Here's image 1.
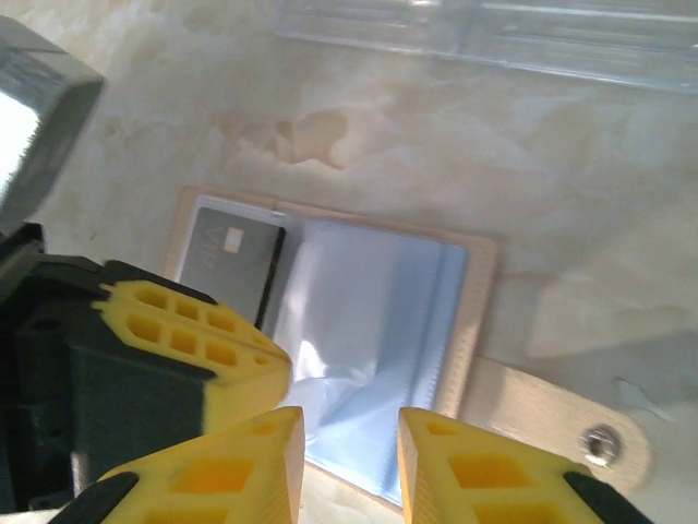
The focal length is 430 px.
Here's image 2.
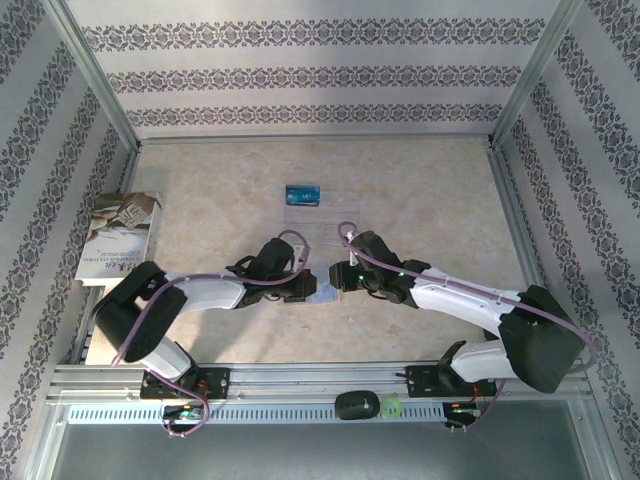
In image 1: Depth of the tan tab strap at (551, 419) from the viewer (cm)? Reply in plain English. About 14.0 centimetres from the camera.
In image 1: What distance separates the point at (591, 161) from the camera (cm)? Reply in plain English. The depth is 14.6 centimetres.
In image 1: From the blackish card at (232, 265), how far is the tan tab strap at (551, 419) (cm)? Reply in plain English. They're about 14.9 centimetres apart.
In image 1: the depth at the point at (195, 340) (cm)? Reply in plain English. Approximately 13.0 centimetres.
